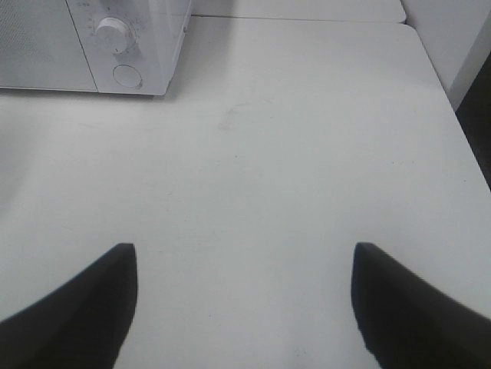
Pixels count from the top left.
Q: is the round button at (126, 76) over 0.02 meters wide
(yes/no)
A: Yes
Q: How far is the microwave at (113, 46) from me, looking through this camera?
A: 0.448 meters
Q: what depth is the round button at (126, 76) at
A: 0.499 meters
